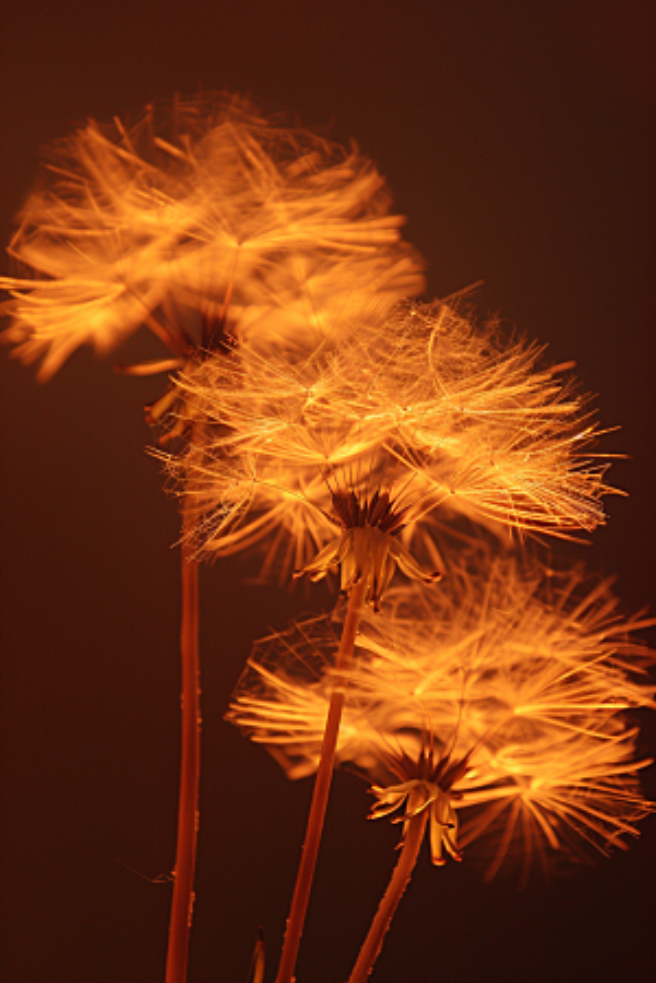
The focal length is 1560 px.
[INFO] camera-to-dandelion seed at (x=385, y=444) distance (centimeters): 15.3
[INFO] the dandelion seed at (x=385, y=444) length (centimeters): 4.2
